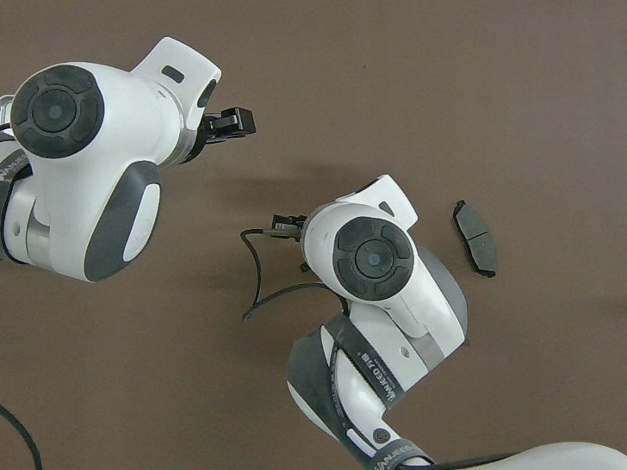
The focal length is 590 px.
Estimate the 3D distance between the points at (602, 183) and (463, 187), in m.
0.209
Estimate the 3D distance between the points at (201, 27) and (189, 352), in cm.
48.5
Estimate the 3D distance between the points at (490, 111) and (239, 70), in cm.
38.7
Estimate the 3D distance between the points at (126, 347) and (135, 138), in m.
0.483
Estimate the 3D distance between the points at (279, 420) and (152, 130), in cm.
50.9
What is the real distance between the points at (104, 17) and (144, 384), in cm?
55.1
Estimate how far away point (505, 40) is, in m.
0.910
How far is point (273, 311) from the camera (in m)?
0.851
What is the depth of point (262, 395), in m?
0.837
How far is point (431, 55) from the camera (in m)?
0.902
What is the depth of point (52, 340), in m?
0.830
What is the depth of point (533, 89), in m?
0.901
